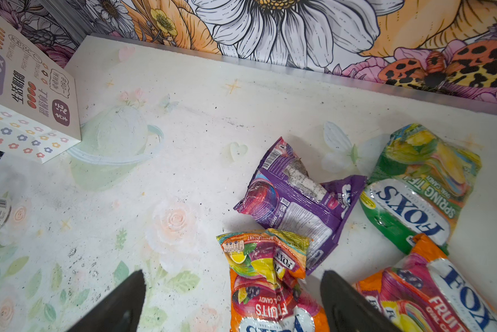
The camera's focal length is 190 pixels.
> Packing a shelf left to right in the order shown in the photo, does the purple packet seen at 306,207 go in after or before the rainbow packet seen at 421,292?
before
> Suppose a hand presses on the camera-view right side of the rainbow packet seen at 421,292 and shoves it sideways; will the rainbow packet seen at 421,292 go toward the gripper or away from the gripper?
toward the gripper
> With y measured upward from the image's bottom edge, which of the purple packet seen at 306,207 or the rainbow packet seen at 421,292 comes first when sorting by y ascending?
the rainbow packet
